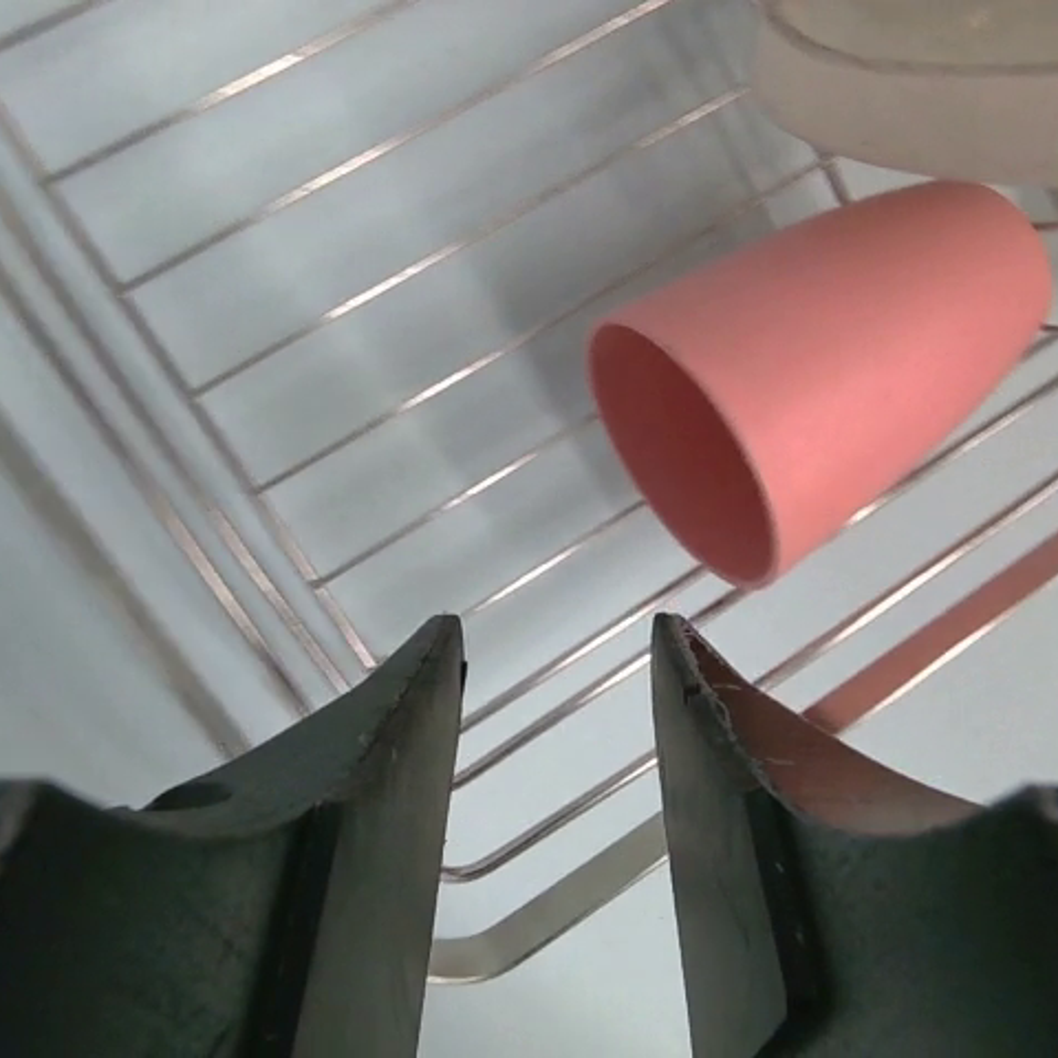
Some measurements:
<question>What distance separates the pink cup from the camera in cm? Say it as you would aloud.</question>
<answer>Nineteen centimetres</answer>
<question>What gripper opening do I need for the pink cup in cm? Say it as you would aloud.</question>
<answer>Seven centimetres</answer>
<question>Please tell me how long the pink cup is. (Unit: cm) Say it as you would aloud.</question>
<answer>Twelve centimetres</answer>
